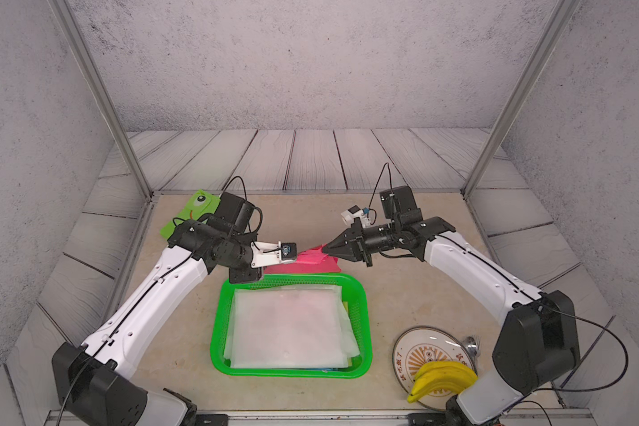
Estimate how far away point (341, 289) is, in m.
0.895
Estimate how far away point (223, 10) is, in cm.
82.4
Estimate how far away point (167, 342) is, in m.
0.899
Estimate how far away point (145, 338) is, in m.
0.449
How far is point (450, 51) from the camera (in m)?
0.897
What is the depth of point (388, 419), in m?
0.775
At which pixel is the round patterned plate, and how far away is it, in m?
(416, 347), 0.865 m
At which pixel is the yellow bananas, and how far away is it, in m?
(434, 377), 0.753 m
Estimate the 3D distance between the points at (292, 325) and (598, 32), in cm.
94.9
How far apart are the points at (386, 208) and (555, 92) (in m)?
0.580
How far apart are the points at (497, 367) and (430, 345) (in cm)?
39.0
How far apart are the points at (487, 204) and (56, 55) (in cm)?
133.9
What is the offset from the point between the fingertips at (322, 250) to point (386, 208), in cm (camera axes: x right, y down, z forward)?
12.6, -9.6, -7.0
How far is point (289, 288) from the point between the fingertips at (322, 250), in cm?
18.7
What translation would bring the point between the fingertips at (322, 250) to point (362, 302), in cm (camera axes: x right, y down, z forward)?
11.0, 14.0, 8.9
